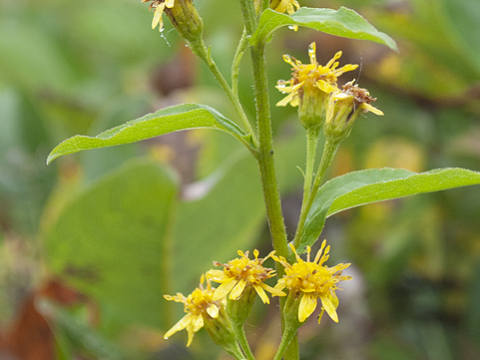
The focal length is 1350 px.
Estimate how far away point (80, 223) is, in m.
0.303
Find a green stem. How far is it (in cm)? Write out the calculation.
Location: (314, 187)
Edge pixels: (293, 243), (333, 141)
Size in pixels = sqrt((333 - 293)^2 + (243 - 141)^2) = 110 px
True size: about 1.9 cm
Depth = focal length * true size / size in pixels = 1350 * 1.9 / 110 = 23.3 cm
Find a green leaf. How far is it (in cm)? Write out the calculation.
Location: (153, 128)
Edge pixels: (49, 154), (233, 122)
Size in pixels = sqrt((233 - 49)^2 + (154 - 122)^2) = 187 px
True size: about 2.9 cm
Depth = focal length * true size / size in pixels = 1350 * 2.9 / 187 = 20.9 cm
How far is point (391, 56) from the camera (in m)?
0.389
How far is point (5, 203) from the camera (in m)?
0.398
